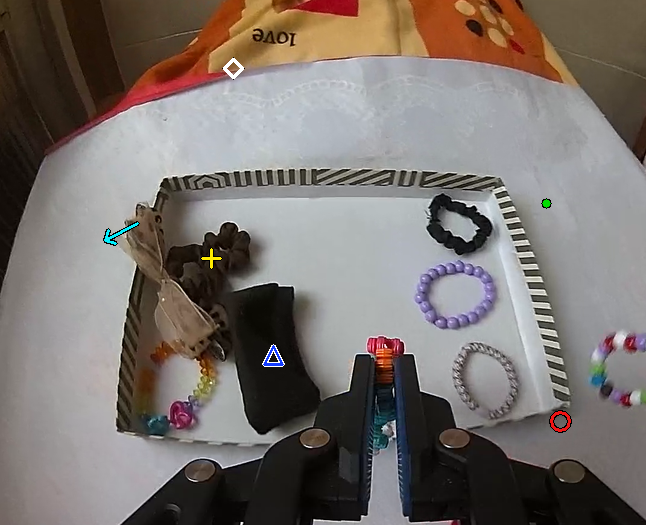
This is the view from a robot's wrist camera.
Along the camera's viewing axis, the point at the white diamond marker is 0.38 meters out.
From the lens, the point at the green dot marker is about 0.36 meters away.
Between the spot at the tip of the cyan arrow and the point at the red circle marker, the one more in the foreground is the point at the red circle marker.
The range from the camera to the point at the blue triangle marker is 0.25 meters.
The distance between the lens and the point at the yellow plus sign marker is 0.30 meters.
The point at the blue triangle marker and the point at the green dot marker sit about 0.33 meters from each other.
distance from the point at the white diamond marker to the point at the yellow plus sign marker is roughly 0.23 meters
